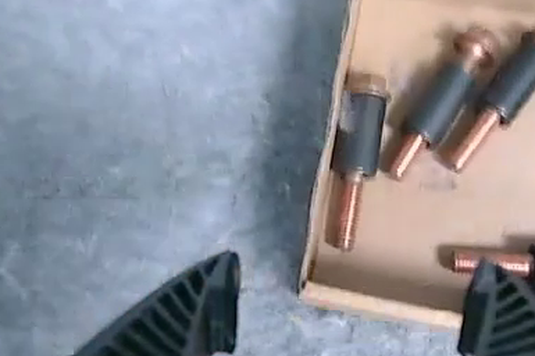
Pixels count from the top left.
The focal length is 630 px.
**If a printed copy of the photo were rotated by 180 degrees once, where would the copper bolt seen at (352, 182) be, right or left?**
Left

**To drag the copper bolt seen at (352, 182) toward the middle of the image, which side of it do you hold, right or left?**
Left

